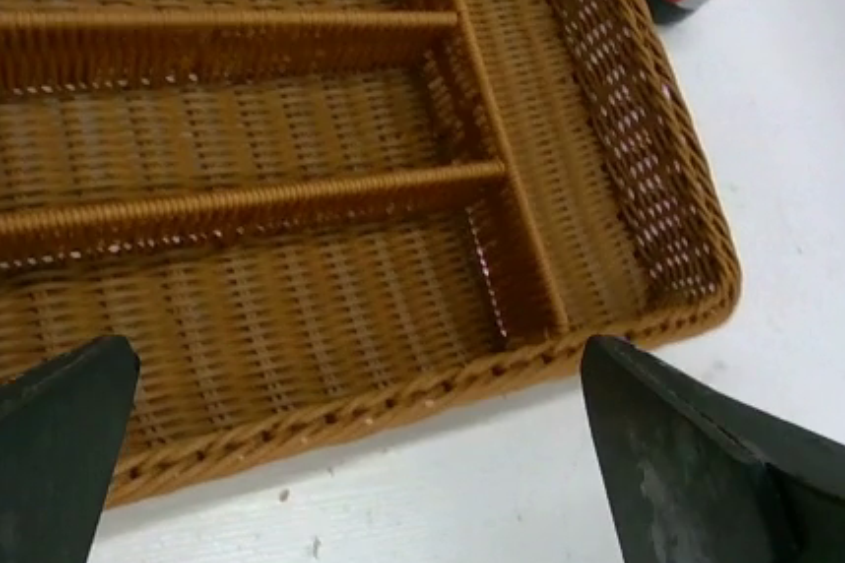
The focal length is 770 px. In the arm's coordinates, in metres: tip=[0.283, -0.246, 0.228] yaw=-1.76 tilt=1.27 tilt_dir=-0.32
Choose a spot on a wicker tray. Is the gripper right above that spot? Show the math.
Wicker tray: pixel (312, 115)
Where the gripper would land: (196, 451)
Gap right in the picture ≈ 0.055 m
Gap up in the picture ≈ 0.183 m
Picture right, in the arm's axes = (cos(yaw), sin(yaw)) = (cos(-1.76), sin(-1.76)) = (-0.188, -0.982)
Picture up, in the arm's axes = (-sin(yaw), cos(yaw)) = (0.982, -0.188)
Move = gap right * picture right + gap up * picture up = 0.055 * (-0.188, -0.982) + 0.183 * (0.982, -0.188) = (0.169, -0.088) m
Target = tip + move = (0.283, -0.246) + (0.169, -0.088) = (0.452, -0.334) m
Distance to move = sqrt(0.169^2 + (-0.088)^2) = 0.191 m
Lined up (within 0.02 m)? 0.191 >= 0.02, so no
